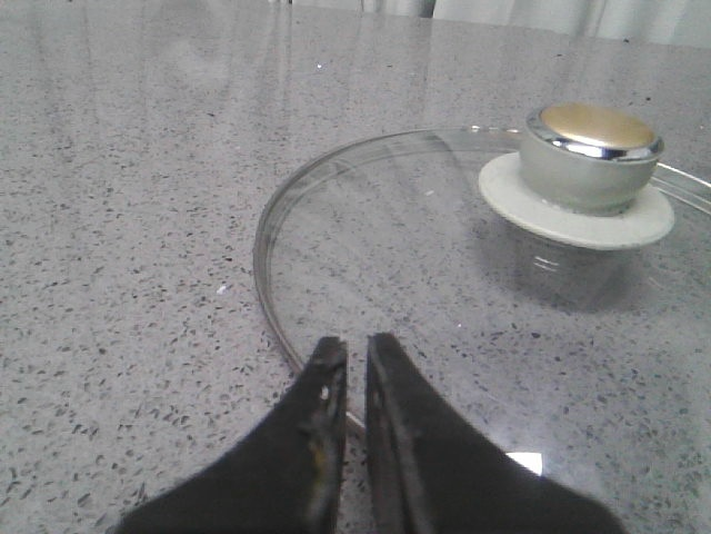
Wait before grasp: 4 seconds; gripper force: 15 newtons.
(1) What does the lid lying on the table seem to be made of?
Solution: It seems to be made of clear glass with a metal rim.
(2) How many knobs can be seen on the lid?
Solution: There is one knob on the lid.
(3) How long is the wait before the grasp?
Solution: The wait before the grasp is 4 seconds.
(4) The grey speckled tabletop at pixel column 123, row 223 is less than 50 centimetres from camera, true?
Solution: yes
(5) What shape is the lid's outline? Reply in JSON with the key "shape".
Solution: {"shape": "round"}
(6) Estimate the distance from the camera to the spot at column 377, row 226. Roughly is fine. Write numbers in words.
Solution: twenty-five centimetres
